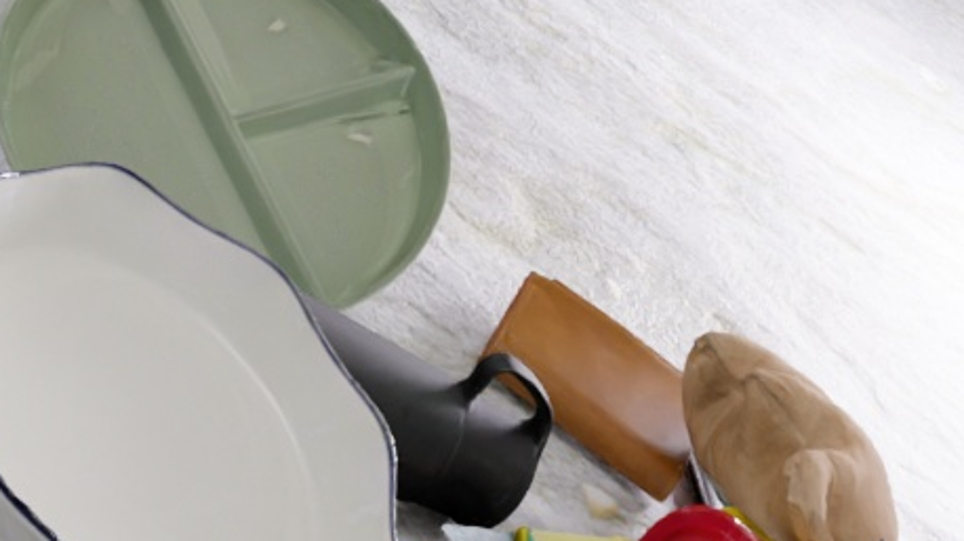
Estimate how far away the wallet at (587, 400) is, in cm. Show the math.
Edge pixels: (504, 311), (689, 455)
True size ~ 13.3 cm
Size in pixels = sqrt((689 - 504)**2 + (455 - 311)**2) = 234 px
Focal length ~ 1930 px
Depth = focal length * true size / size in pixels = 1930 * 13.3 / 234 = 109.7 cm
